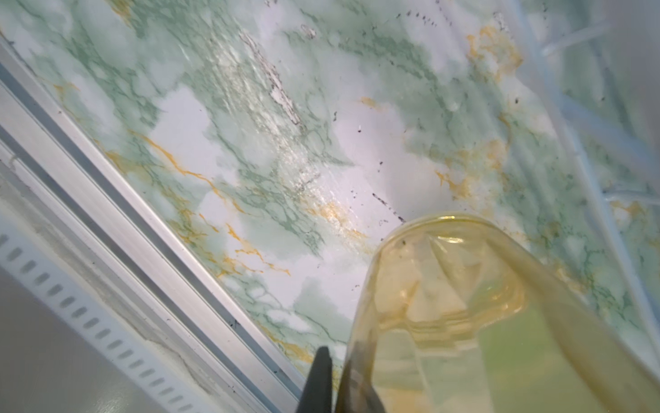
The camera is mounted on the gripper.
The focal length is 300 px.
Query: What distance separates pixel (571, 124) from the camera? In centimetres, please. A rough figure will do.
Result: 13 cm
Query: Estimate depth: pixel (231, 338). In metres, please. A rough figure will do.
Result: 0.22 m
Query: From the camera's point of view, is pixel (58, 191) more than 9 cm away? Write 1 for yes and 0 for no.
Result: 1
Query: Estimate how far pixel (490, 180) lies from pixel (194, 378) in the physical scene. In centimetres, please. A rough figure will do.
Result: 25 cm
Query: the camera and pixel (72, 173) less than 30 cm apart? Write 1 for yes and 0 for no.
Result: 1
